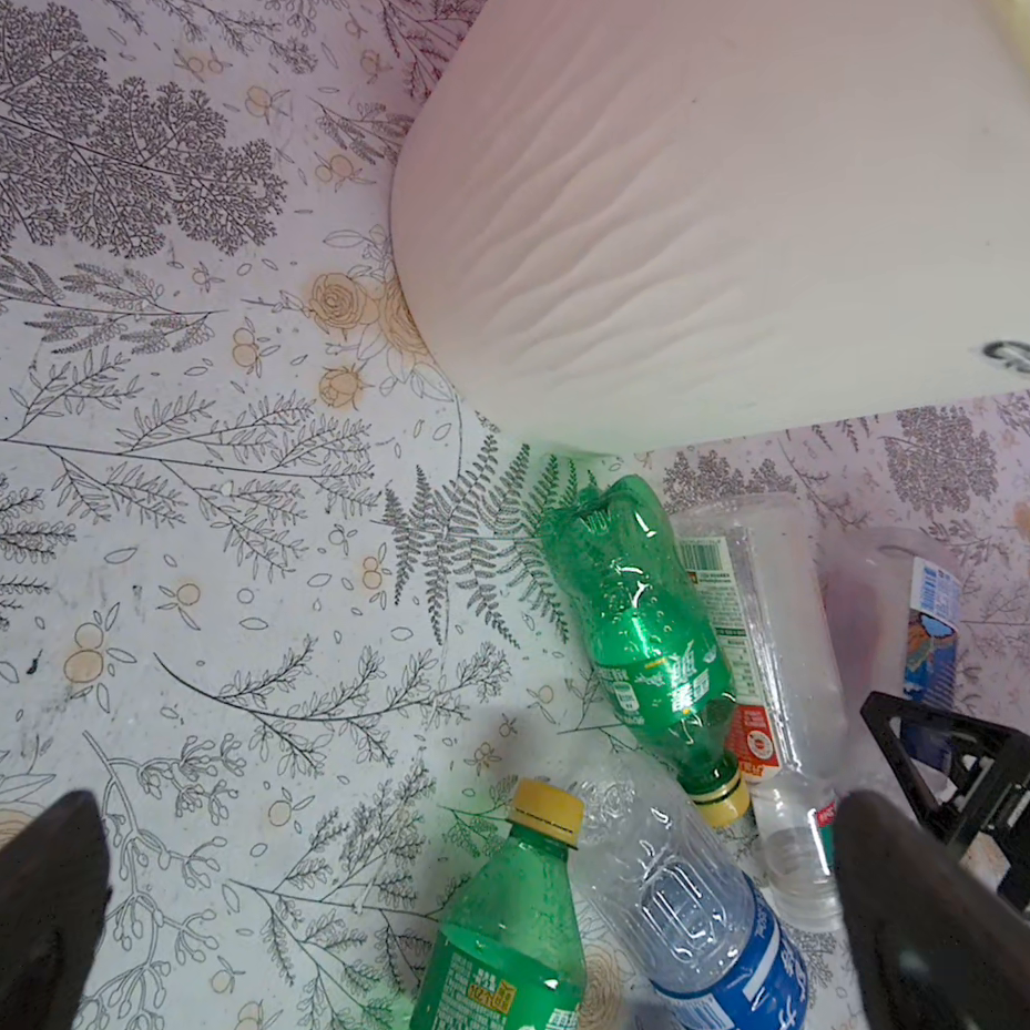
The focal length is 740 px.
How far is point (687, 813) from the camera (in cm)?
33.5
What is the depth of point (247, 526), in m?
0.32
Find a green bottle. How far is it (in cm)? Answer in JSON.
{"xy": [503, 985], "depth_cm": 27.5}
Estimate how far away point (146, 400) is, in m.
0.31
